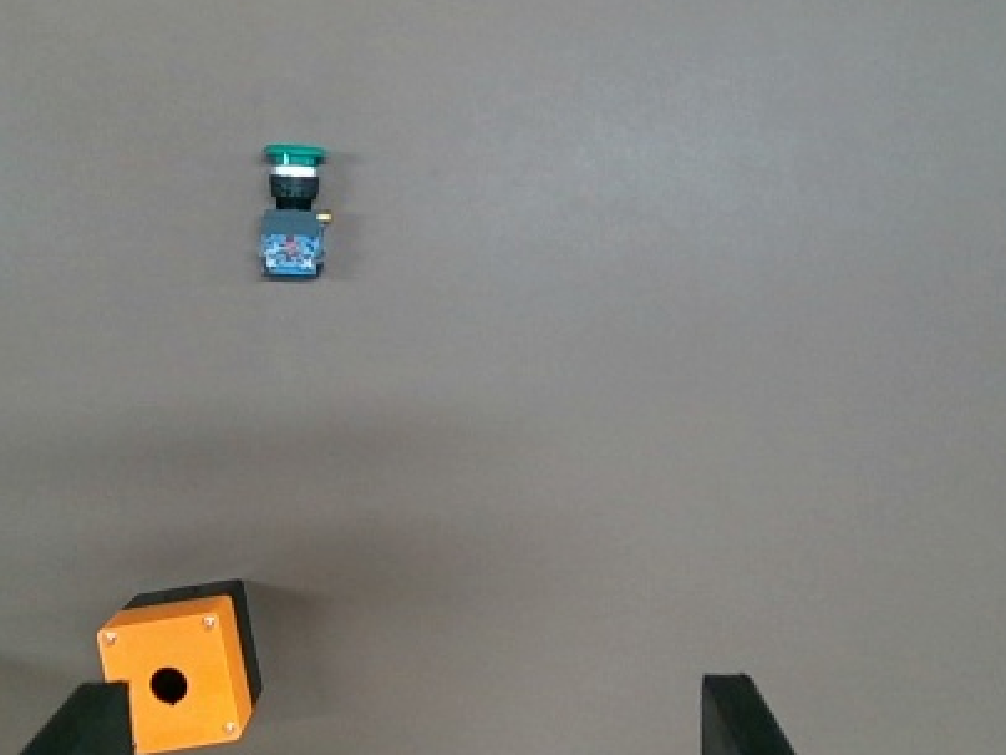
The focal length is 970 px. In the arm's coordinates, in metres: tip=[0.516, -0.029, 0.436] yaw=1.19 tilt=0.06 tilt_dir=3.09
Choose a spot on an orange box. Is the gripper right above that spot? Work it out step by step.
Orange box: pixel (180, 646)
Spot straight below the gripper: (470, 392)
Error right in the image ~ -0.168 m
Error up in the image ~ -0.138 m
Image right, in the arm's axes = (cos(yaw), sin(yaw)) = (cos(1.19), sin(1.19)) = (0.372, 0.928)
Image up, in the arm's axes = (-sin(yaw), cos(yaw)) = (-0.928, 0.372)
Move = error right * image right + error up * image up = -0.168 * (0.372, 0.928) + (-0.138) * (-0.928, 0.372) = (0.066, -0.207) m
New position = tip + move = (0.516, -0.029) + (0.066, -0.207) = (0.582, -0.236) m
Distance to move = sqrt(0.066**2 + (-0.207)**2) = 0.217 m
Lined up (within 0.02 m)? 0.217 >= 0.02, so no
